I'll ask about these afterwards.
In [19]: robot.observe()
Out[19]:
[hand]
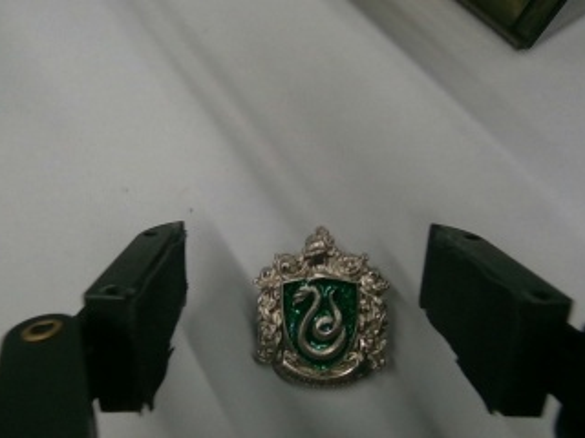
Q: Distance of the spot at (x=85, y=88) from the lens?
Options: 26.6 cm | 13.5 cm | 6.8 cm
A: 13.5 cm
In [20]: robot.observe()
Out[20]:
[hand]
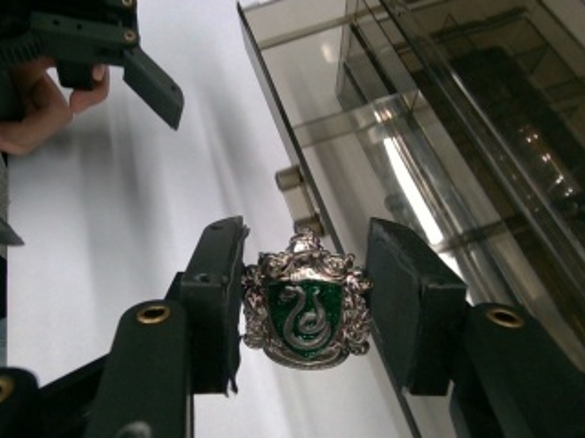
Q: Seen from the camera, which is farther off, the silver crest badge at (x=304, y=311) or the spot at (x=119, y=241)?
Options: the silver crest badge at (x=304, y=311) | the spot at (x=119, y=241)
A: the spot at (x=119, y=241)
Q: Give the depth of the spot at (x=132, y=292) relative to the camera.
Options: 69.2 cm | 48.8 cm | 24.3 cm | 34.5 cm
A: 24.3 cm
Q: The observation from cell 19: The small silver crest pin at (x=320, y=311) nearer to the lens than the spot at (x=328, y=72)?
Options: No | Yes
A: Yes
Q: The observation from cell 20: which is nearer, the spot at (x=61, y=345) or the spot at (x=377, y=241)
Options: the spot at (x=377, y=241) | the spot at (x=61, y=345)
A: the spot at (x=377, y=241)
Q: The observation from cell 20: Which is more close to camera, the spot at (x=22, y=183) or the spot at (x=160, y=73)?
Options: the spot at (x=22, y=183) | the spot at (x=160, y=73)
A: the spot at (x=160, y=73)
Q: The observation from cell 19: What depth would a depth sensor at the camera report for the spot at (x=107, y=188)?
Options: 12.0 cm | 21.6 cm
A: 12.0 cm
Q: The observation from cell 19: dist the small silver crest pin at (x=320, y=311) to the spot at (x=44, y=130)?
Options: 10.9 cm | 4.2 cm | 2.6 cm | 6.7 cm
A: 10.9 cm
